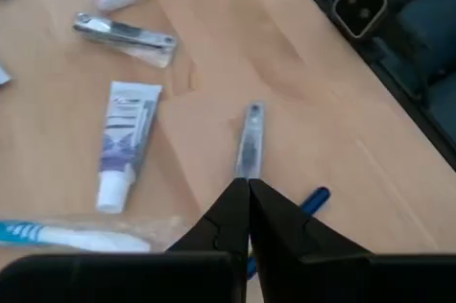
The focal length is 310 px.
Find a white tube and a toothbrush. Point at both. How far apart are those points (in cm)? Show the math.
White tube: at (133, 98), depth ≈ 22.4 cm
Toothbrush: at (5, 232), depth ≈ 17.0 cm
Offset in the image plane ≈ 9.9 cm
Depth offset = 22.4 − 17.0 = 5.4 cm
Straight-line distance = √(offset in the image plane² + depth offset²) = √(9.9² + 5.4²) = 11.3 cm
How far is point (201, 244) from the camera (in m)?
0.063
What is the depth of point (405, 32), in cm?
25.4
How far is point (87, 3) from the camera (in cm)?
27.1
